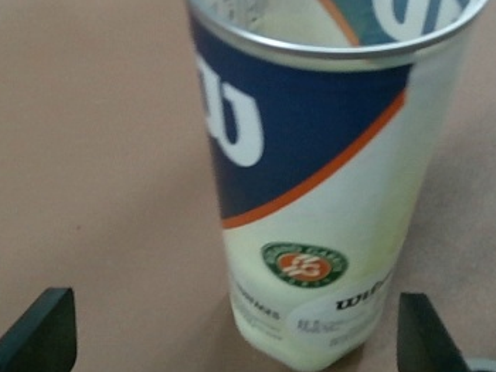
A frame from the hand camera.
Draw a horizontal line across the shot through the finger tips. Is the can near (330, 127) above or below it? above
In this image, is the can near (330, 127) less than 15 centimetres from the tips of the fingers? yes
